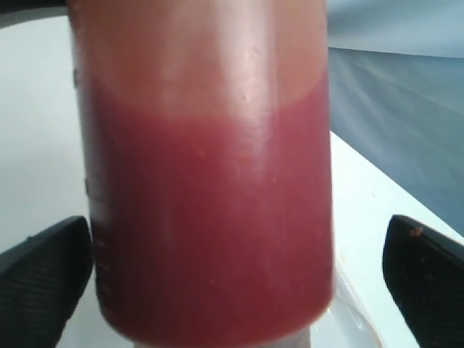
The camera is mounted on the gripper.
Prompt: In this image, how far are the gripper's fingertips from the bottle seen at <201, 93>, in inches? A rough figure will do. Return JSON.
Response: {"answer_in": 3}

